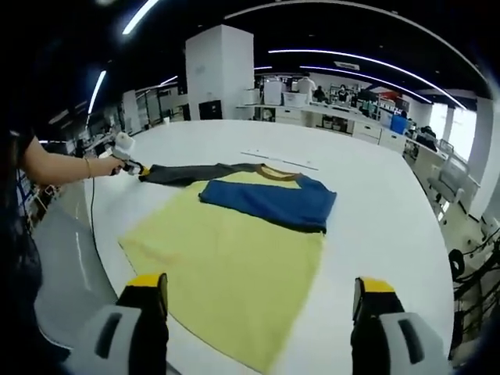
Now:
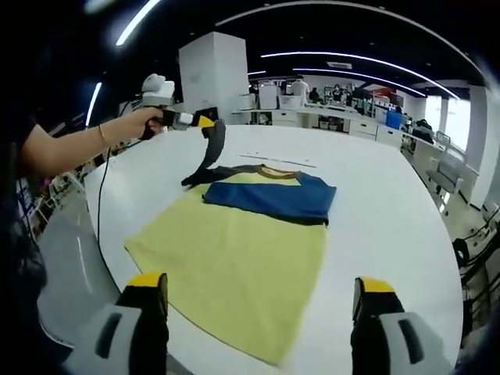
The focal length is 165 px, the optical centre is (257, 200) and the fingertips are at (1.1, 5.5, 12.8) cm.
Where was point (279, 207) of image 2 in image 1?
[277, 211]
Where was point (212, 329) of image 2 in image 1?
[200, 332]
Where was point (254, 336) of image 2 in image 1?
[243, 342]
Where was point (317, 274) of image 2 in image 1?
[311, 285]
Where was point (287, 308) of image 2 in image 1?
[278, 317]
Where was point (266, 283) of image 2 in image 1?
[259, 291]
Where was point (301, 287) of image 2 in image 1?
[294, 297]
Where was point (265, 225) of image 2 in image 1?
[261, 229]
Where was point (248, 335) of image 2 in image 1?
[237, 341]
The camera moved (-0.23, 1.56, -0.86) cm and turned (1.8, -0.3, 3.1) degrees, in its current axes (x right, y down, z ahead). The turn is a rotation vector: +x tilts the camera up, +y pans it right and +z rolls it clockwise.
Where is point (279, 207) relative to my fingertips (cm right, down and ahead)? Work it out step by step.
Match in image 1: (277, 211)
Lens distortion: small
With the camera's turn undone = (277, 211) rotated by (-1.8, 0.3, -3.1) degrees = (279, 215)
Disparity in y = 215 − 207 = 8 px, too small to triangulate
Estimated depth ≈ 32.7 cm
Right of the camera = (x − centre x) × depth ÷ focal length = (279 − 257) × 32.7 ÷ 165 = 4.4 cm
Down from the camera = (y − centre y) × depth ÷ focal length = (207 − 200) × 32.7 ÷ 165 = 1.4 cm
From the fingertips = (right, down, depth) − fingertips = (4.4, 1.4, 32.7) − (1.1, 5.5, 12.8) = (3.3, -4.1, 19.9) cm
Is that point where the fingertips would close? no
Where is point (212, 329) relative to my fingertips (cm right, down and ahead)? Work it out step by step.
Match in image 1: (200, 332)
Lens distortion: too large to triangulate
Estimated depth ≈ 15.5 cm
Right of the camera ≈ -5.7 cm
Down from the camera ≈ 16.3 cm
From the fingertips = (right, down, depth) − fingertips = (-5.7, 16.3, 15.5) − (1.1, 5.5, 12.8) = (-6.8, 10.8, 2.7) cm
Is that point where the fingertips would close? no
